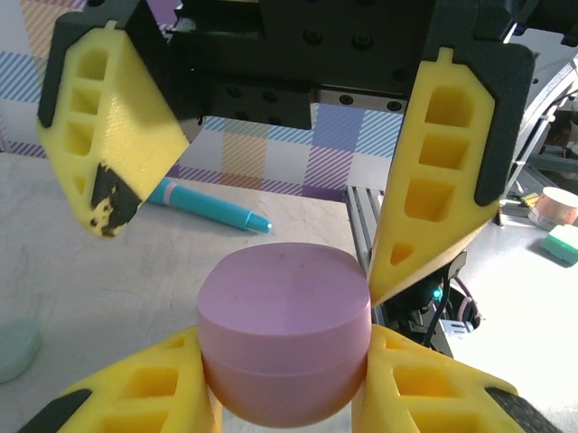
Relative to the camera, the point at 65,236 sits at a depth of 49 cm.
distance from the point at 480,28 to the point at 65,236 is roughly 54 cm
The distance between the lens and the point at 480,28 is 9 cm.
The distance between the lens and the point at 88,352 is 35 cm.
A string stretched from the point at 216,131 to the point at 529,163 would measure 93 cm.
